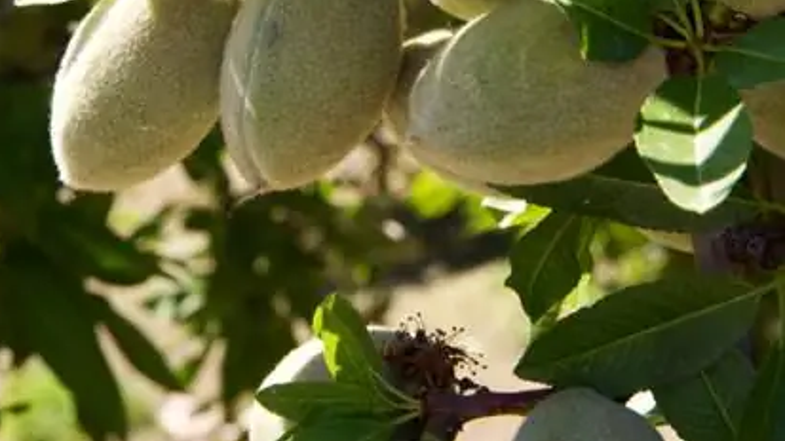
Estimate depth: the shaded leaf at column 643, row 335.
Options: 147 centimeters | 46 centimeters | 82 centimeters
46 centimeters

